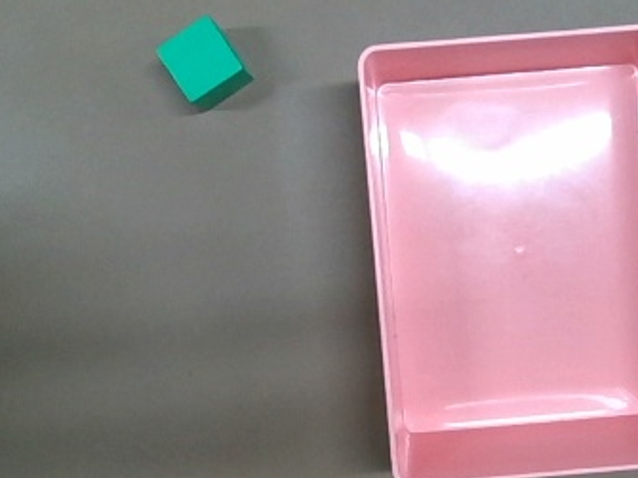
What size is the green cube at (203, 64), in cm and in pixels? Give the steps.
Real span ≈ 6.0 cm
Opposite edges: (180, 30), (226, 98)
Apparent span = √((226 - 180)² + (98 - 30)²) = 82 px
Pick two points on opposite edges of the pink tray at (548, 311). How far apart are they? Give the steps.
Real span ≈ 32.3 cm
Opposite edges: (527, 34), (561, 475)
Apparent span = √((561 - 527)² + (475 - 34)²) = 442 px
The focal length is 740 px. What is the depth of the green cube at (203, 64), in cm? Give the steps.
Depth = focal length × real span / apparent span = 740 × 6.0 / 82 = 54.1 cm
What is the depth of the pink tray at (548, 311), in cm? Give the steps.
Depth = focal length × real span / apparent span = 740 × 32.3 / 442 = 54.1 cm
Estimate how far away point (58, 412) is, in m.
0.64
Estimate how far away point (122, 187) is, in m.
0.62
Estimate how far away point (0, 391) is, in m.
0.64
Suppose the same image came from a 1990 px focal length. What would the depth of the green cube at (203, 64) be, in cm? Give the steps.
Depth = focal length × real span / apparent span = 1990 × 6.0 / 82 = 145.6 cm
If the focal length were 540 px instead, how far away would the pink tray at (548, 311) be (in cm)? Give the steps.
Depth = focal length × real span / apparent span = 540 × 32.3 / 442 = 39.5 cm
